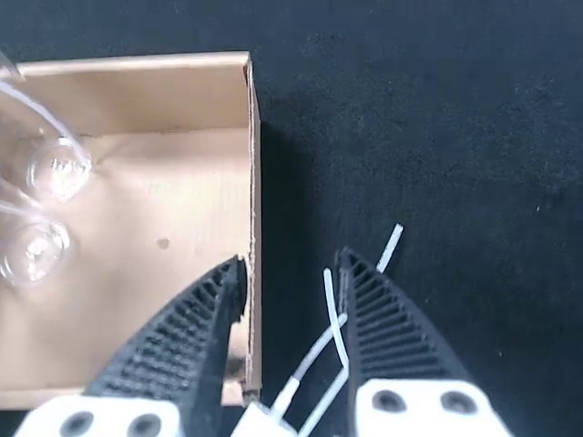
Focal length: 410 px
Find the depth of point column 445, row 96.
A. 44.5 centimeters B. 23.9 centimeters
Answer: B
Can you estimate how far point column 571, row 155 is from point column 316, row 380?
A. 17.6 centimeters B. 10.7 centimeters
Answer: A
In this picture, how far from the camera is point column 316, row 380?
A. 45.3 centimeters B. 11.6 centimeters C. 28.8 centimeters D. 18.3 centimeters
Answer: D
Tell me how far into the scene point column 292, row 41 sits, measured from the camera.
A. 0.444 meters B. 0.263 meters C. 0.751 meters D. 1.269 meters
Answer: B
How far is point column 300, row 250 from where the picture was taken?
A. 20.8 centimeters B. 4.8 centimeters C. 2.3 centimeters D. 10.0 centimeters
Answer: A
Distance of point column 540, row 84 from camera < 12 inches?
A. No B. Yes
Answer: B
